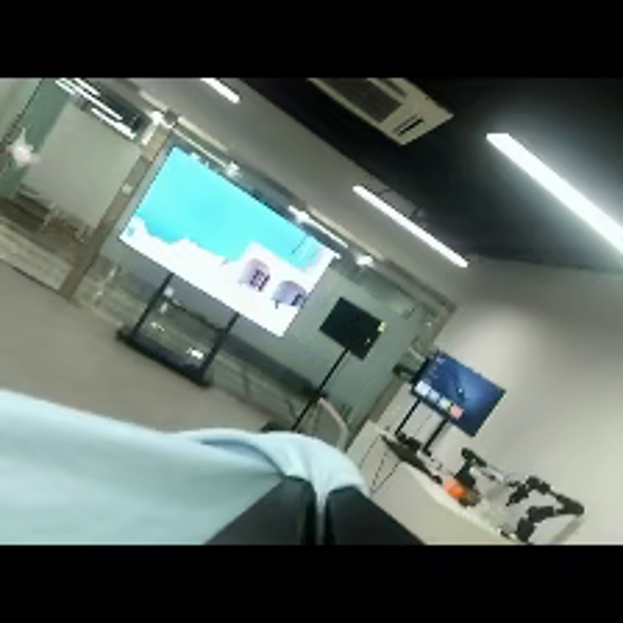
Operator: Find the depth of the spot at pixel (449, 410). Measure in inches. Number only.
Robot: 145.6
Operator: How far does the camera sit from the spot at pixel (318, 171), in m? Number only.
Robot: 4.860
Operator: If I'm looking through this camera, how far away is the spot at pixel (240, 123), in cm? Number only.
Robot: 475.8
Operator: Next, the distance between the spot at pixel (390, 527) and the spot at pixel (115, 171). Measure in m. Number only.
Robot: 4.660
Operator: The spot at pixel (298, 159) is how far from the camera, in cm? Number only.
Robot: 483.4
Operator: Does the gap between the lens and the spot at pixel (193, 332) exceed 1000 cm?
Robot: No.
